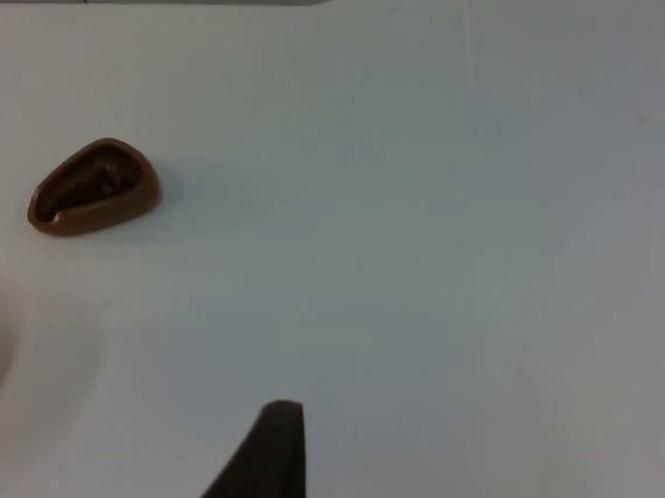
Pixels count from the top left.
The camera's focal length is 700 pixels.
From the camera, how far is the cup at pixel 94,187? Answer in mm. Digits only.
526
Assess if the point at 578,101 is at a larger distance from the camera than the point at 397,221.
yes
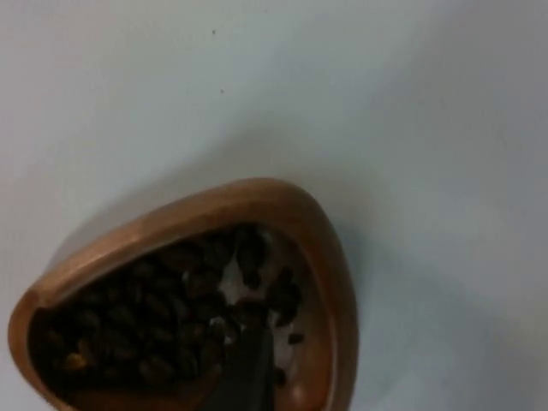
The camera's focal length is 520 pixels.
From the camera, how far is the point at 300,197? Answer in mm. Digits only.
138
